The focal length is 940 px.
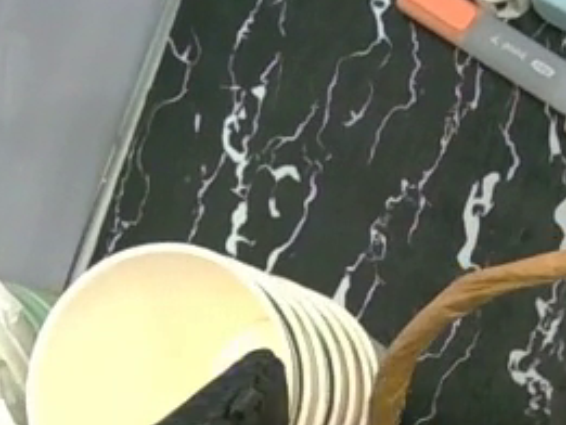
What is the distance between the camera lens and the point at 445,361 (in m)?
0.471

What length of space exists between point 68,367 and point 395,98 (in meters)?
0.266

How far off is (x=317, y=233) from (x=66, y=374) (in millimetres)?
226

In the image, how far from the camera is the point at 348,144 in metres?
0.514

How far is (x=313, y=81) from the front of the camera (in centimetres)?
52.8

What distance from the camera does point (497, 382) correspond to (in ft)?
1.507

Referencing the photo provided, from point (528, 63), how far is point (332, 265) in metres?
0.147

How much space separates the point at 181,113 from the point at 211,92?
2.1cm

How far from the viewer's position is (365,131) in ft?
1.678

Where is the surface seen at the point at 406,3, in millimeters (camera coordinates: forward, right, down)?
(507, 68, -112)

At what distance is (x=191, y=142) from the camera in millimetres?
547

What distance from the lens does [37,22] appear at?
51.8 cm

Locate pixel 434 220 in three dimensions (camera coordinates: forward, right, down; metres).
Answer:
(0.488, 0.081, 0.004)

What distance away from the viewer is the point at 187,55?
0.559m

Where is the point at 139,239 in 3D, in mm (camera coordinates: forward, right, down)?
(545, -77, 16)

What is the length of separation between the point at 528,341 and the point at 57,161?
0.279 metres

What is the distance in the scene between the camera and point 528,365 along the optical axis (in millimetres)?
456
